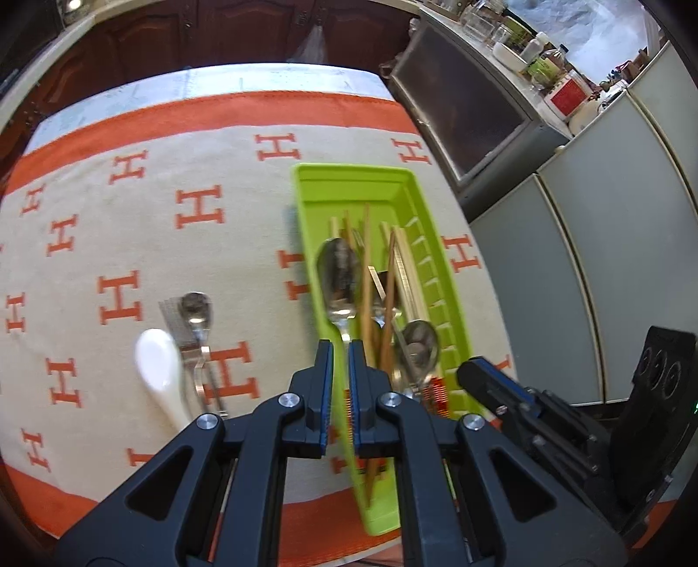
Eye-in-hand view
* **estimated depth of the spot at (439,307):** 22 centimetres.
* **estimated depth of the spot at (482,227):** 65 centimetres.
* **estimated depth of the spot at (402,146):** 32 centimetres.
